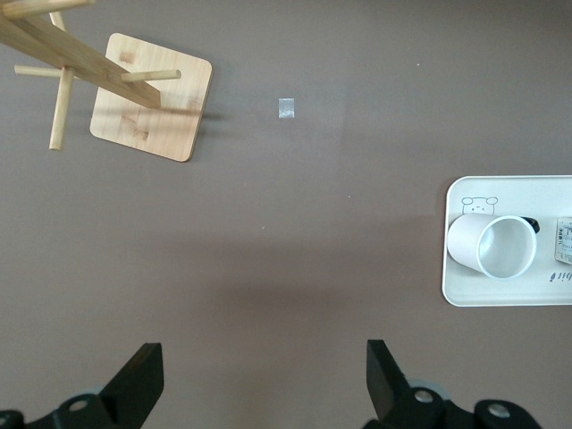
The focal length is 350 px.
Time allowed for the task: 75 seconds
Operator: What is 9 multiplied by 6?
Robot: It's 54.
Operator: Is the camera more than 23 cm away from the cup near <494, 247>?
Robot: Yes
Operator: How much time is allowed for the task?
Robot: The task is allowed 75 seconds.
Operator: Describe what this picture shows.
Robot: A wooden peg rack stands on a grey-brown surface, with a white mug lying on a white tray to the right and two black gripper fingers at the bottom.
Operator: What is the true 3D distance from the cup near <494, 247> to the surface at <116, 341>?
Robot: 65.7 cm
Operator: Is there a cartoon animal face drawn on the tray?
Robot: Yes, there is.
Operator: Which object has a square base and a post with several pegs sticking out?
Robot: It is a wooden rack, like a mug tree.
